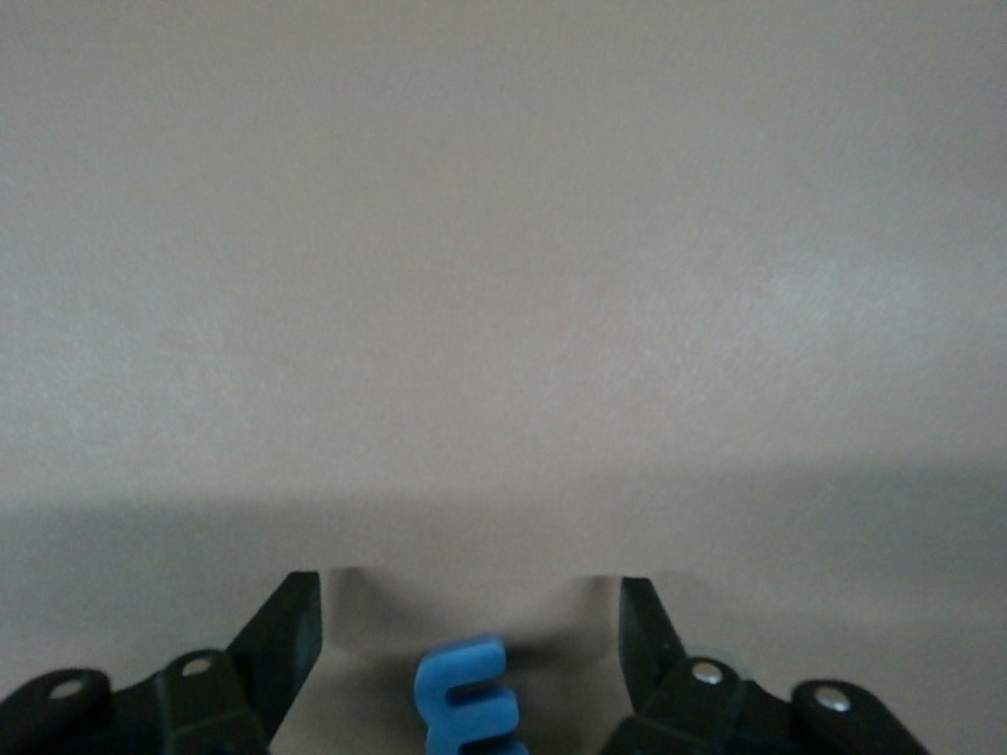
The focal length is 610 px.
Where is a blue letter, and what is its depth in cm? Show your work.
Position in the image: (468, 697)
Endpoints: (420, 714), (515, 693)
Span in pixels = √((515 - 420)² + (714 - 693)²) = 97 px
True span ≈ 2.3 cm
Depth = focal length · true span / span in pixels = 610 · 2.3 / 97 = 14.5 cm
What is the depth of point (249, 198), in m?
0.163
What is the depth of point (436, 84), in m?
0.167
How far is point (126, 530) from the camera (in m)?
0.155
